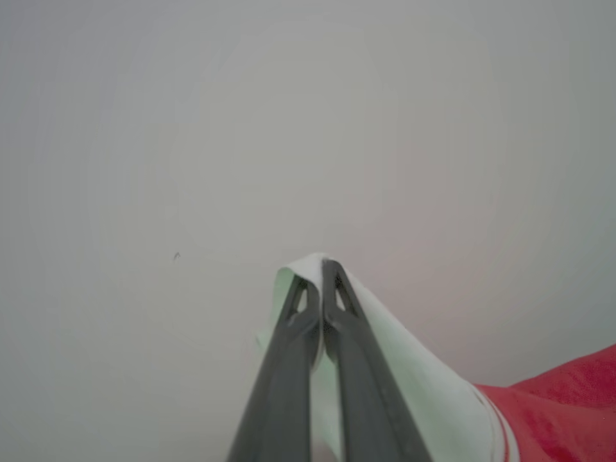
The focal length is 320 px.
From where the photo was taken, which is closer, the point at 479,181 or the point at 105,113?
the point at 105,113

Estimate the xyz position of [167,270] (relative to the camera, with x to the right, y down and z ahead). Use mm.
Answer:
(-135, 38, 307)

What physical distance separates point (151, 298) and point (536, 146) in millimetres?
441

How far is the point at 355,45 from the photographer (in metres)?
0.292

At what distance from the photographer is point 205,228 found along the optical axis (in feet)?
0.974

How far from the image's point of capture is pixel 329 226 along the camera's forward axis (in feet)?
0.957

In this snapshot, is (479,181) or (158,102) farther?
(479,181)

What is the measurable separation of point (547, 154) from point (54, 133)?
49.5 cm

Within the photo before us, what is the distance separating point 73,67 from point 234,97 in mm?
135

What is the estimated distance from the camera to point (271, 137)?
0.286 metres

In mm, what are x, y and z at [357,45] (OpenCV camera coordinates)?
(47, -178, 292)

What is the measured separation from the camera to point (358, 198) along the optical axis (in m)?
0.300

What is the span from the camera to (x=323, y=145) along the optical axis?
29.1 cm

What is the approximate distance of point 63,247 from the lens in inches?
11.44

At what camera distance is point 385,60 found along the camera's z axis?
300 millimetres

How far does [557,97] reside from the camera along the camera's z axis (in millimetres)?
326

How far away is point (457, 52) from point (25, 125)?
1.341ft

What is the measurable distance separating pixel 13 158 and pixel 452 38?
42.6 centimetres

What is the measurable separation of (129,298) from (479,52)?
0.434 meters

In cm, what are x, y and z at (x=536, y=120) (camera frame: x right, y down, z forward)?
(25.4, -12.3, 32.9)
